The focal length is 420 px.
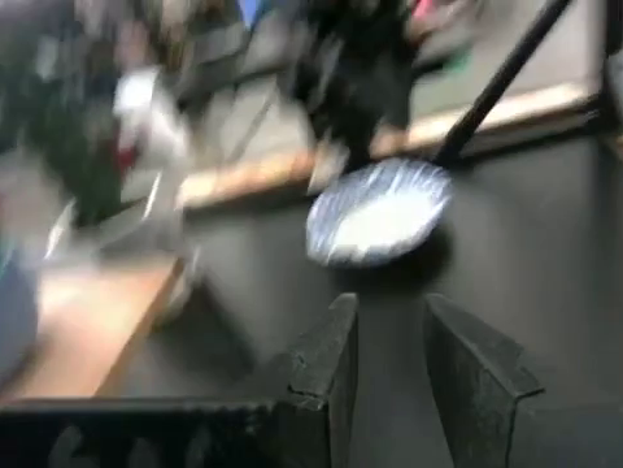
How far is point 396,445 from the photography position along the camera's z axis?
0.330m

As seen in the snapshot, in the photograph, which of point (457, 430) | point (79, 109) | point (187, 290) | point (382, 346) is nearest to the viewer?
point (457, 430)

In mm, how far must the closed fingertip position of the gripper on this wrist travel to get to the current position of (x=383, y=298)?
362

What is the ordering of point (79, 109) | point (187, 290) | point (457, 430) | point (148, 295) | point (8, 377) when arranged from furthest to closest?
point (187, 290)
point (79, 109)
point (148, 295)
point (8, 377)
point (457, 430)

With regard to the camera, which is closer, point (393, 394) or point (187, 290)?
point (393, 394)

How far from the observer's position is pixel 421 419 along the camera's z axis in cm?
33.9

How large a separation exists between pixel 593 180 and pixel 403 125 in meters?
0.321

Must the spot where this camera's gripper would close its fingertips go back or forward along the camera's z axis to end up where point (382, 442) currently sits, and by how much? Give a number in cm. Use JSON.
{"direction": "forward", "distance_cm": 22.8}

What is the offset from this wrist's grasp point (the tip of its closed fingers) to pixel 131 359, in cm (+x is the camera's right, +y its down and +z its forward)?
(-14.7, 6.8, 20.0)

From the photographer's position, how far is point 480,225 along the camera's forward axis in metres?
0.498

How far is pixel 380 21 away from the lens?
1.047ft

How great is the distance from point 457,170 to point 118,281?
46.7 cm

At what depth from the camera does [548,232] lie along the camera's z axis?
0.450 metres

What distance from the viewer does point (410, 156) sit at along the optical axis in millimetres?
675

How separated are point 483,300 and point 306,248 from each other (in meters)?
0.257

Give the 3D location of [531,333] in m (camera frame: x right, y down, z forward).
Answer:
(0.200, 0.090, 0.361)

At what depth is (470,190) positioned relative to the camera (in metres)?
0.561

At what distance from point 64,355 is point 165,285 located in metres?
0.083

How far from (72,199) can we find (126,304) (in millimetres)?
218

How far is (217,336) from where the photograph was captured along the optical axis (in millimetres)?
510

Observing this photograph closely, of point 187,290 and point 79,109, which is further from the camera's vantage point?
point 187,290

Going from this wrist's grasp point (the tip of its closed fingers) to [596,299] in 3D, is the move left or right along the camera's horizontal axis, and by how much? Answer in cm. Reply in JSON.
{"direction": "right", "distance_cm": 24.3}

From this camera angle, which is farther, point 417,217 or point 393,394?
point 417,217

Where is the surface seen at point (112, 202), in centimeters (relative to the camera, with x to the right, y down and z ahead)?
(-23.5, -3.8, 52.5)

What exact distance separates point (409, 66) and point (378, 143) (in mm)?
343

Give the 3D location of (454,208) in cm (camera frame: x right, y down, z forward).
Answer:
(19.0, -3.3, 54.1)

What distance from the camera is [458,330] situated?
0.080m
